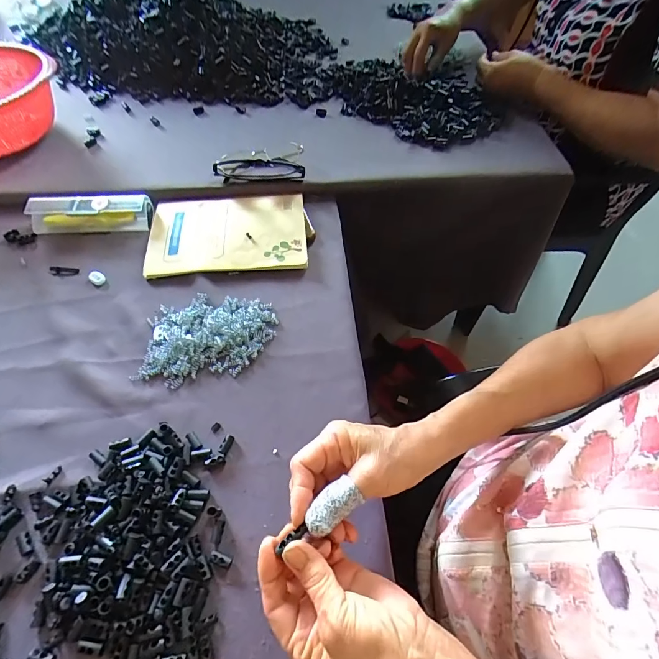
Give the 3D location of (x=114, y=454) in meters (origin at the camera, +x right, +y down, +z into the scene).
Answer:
(-0.201, 0.117, 0.349)

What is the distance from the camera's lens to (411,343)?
1009 mm

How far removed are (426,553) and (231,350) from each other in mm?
300

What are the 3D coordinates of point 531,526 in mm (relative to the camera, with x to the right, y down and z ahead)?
(146, 143, 270)

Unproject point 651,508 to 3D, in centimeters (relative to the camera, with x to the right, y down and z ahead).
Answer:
(17.0, 9.4, 19.6)

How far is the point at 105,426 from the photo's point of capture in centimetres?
37.3

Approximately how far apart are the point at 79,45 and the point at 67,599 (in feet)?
3.017

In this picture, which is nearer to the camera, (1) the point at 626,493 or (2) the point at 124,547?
(1) the point at 626,493

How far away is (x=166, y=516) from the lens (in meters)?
0.319

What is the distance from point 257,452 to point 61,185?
1.778ft

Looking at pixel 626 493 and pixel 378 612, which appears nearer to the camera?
pixel 626 493

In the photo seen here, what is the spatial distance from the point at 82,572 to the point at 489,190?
64.6 centimetres

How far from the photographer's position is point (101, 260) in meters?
0.497

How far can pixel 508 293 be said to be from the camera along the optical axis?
29.38 inches

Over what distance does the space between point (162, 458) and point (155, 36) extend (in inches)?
30.71

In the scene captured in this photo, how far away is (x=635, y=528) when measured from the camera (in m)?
0.198

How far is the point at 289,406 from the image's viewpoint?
1.272ft

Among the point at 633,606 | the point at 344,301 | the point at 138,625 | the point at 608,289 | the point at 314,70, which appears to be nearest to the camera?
the point at 633,606

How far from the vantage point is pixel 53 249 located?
0.507m

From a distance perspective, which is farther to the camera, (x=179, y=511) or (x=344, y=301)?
(x=344, y=301)

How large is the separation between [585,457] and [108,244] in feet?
1.915

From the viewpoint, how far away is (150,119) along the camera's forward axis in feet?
2.141

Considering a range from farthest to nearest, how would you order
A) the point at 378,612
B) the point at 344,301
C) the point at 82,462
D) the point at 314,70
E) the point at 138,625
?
the point at 314,70
the point at 344,301
the point at 82,462
the point at 138,625
the point at 378,612
